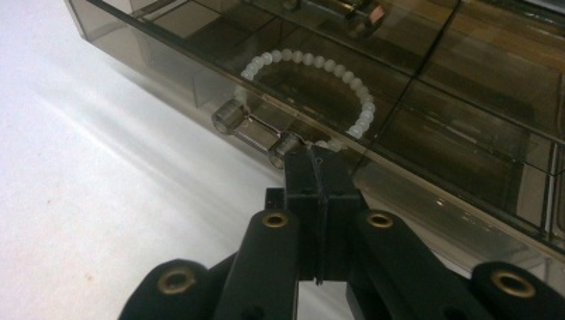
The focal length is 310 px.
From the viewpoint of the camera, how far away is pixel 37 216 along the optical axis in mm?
137

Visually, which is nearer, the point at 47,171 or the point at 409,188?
the point at 409,188

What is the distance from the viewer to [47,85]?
0.594ft

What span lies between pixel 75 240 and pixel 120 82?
10.1cm

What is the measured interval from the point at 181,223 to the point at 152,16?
0.413 ft

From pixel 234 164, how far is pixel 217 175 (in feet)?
0.036

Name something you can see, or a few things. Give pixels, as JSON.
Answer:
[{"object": "white bead bracelet", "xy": [319, 86]}]

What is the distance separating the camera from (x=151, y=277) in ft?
0.188

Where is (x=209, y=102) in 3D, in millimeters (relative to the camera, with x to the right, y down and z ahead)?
(-31, -25, 130)

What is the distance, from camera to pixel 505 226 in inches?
3.04

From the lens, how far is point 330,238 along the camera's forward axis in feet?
0.253

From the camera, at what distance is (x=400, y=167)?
0.085 m

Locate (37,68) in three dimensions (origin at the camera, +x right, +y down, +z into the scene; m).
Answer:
(-0.154, -0.058, 0.188)

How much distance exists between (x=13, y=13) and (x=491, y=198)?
0.330m

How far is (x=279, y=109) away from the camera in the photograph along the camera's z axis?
0.322 feet

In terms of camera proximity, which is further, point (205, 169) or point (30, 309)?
point (205, 169)

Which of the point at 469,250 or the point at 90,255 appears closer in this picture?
the point at 469,250

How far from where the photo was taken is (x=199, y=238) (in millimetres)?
139
